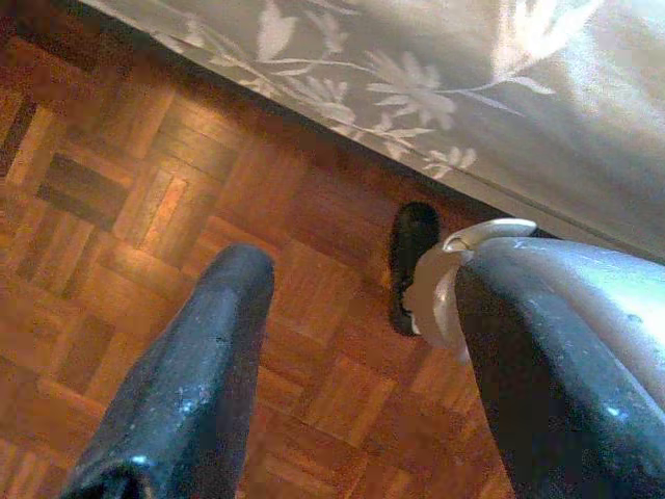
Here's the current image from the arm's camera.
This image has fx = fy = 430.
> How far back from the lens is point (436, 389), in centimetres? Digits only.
68.7
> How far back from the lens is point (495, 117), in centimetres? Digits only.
27.7
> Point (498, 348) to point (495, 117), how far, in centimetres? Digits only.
23.5
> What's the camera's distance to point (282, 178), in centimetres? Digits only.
64.7
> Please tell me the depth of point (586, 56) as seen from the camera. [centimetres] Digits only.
21.5
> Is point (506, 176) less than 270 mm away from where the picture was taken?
no
